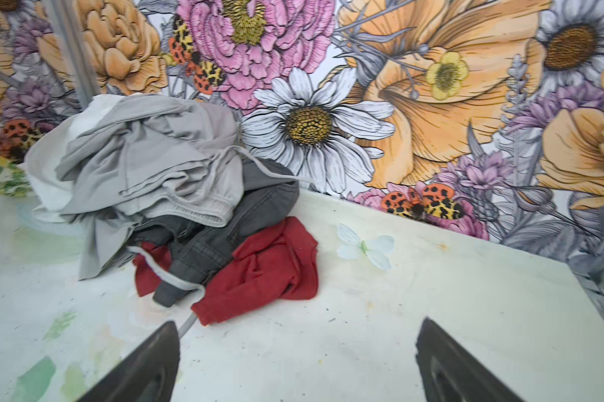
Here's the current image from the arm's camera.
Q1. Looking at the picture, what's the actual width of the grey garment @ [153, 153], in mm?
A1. It's about 285 millimeters across.

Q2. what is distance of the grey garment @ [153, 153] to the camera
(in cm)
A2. Looks like 41.2 centimeters.

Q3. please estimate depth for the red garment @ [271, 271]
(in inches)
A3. 13.2 inches.

